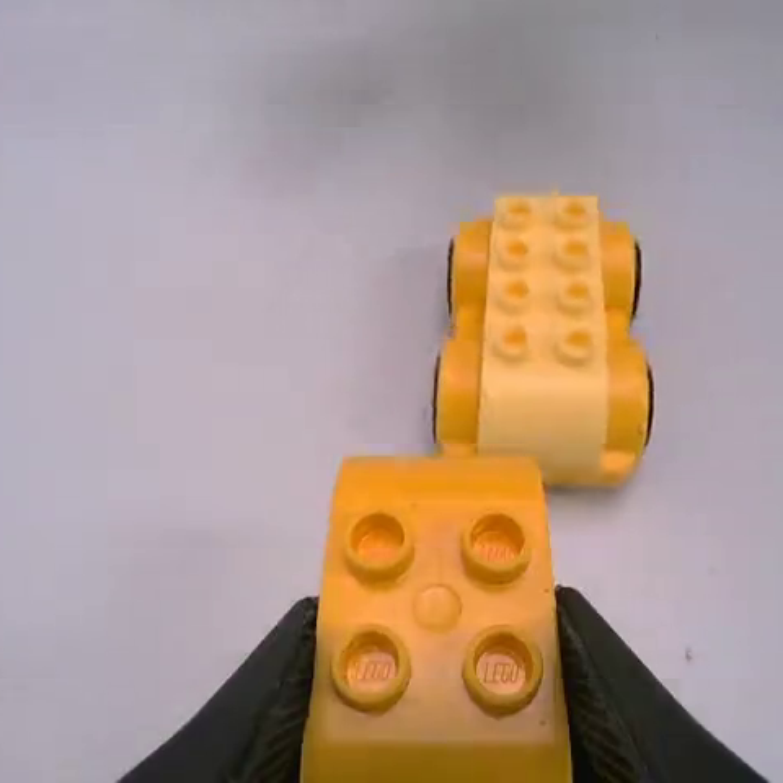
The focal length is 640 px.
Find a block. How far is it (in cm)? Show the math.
Pixel: (437, 685)
Endpoints: (318, 619), (555, 619)
Size in pixels = 555 − 318 = 237 px
Actual size ≈ 3.1 cm
Depth = focal length × actual size / size in pixels = 640 × 3.1 / 237 = 8.4 cm
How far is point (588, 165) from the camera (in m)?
0.263
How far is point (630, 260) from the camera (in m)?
0.185
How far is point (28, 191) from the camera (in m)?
0.278
